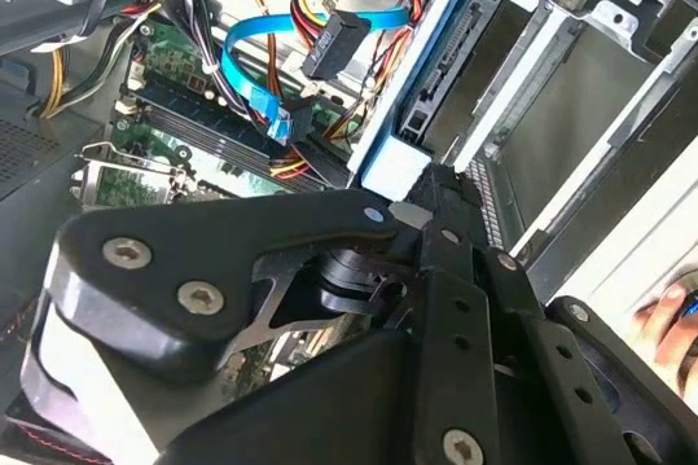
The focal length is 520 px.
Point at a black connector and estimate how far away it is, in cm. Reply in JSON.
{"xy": [346, 30], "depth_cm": 16.0}
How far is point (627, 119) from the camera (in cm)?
18.9
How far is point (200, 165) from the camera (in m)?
0.371
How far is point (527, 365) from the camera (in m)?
0.093
